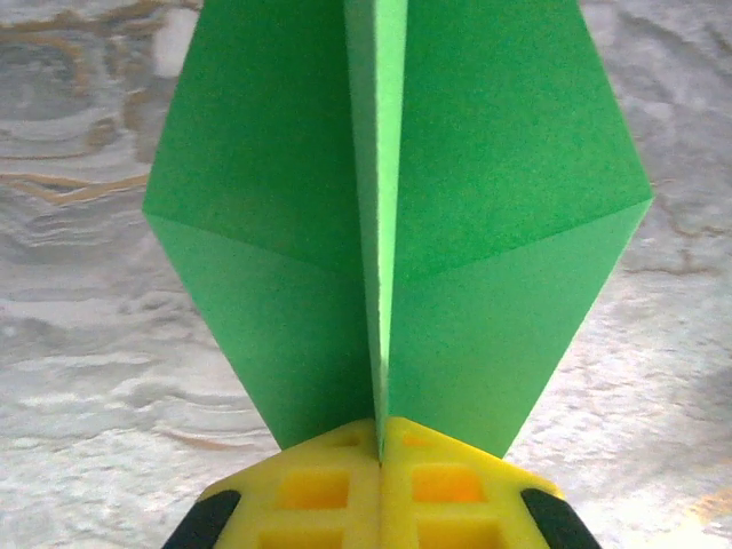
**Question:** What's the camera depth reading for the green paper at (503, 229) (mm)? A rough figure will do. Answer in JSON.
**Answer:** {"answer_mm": 74}

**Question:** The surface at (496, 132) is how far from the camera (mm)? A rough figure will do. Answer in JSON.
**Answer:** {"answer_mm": 73}

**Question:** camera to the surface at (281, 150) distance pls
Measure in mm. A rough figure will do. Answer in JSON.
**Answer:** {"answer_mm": 73}

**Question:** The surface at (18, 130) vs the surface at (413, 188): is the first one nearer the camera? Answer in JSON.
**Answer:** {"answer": false}

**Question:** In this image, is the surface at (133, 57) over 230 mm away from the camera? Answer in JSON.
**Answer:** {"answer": false}

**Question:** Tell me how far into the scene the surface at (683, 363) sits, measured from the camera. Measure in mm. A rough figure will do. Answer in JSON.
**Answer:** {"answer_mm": 183}

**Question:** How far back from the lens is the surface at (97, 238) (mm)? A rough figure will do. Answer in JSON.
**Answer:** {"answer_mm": 120}

